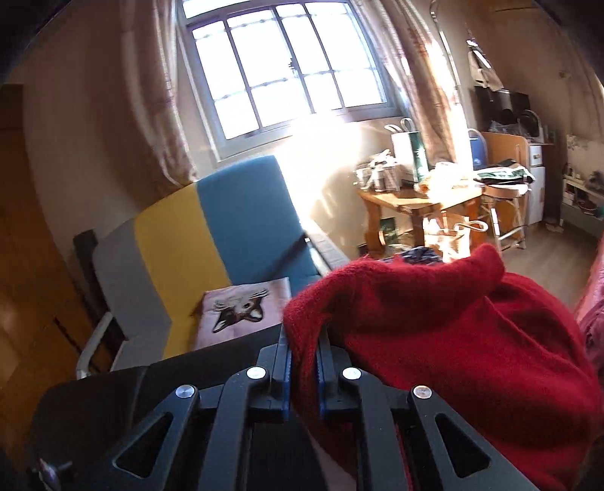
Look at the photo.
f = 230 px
Q1. is pixel (356, 249) nearer to camera compared to pixel (128, 292)
[a] No
[b] Yes
A1. [a]

Q2. Let me check the distance from pixel (128, 292) to pixel (259, 456).
[a] 105.7 cm
[b] 178.7 cm
[c] 302.0 cm
[d] 510.4 cm
A2. [a]

Q3. Is pixel (305, 266) at less than 240 cm from the camera?
[a] No
[b] Yes
A3. [b]

Q4. What depth would a depth sensor at the camera report for pixel (109, 179)?
[a] 49.8 cm
[b] 91.3 cm
[c] 167.5 cm
[d] 307.1 cm
A4. [b]

Q5. What distance separates pixel (478, 187) from the camera?
[a] 92.9 cm
[b] 160.8 cm
[c] 278.1 cm
A5. [a]

Q6. Pixel (280, 153) — depth?
[a] 28.8 cm
[b] 122.0 cm
[c] 59.2 cm
[d] 14.0 cm
A6. [b]

Q7. What's the camera's distance to pixel (259, 456)?
[a] 8.6 cm
[b] 15.4 cm
[c] 4.8 cm
[d] 27.7 cm
A7. [d]

